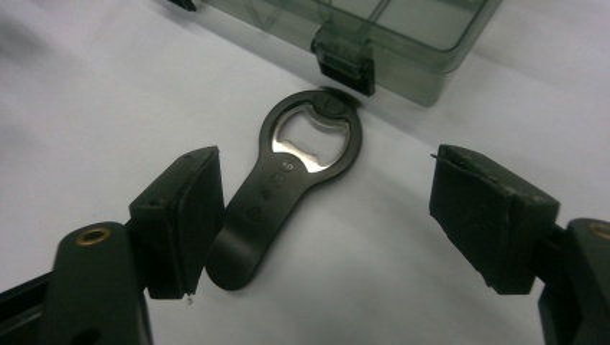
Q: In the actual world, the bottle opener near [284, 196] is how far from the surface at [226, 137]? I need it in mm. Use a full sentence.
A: The surface at [226, 137] lies at a distance from the bottle opener near [284, 196] of about 47 mm.
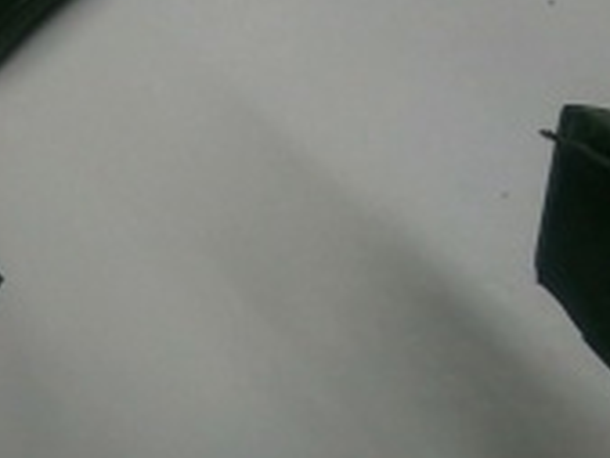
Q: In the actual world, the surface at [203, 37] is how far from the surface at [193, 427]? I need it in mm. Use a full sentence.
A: The surface at [193, 427] lies at a distance from the surface at [203, 37] of about 82 mm.
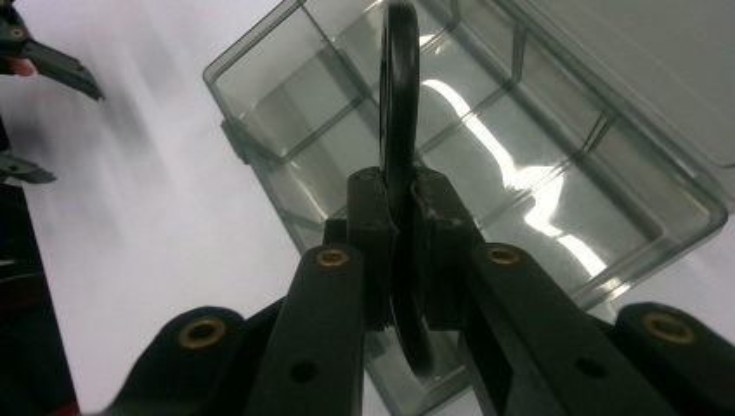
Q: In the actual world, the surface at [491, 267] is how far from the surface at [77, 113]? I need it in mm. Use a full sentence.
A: The surface at [77, 113] lies at a distance from the surface at [491, 267] of about 350 mm.
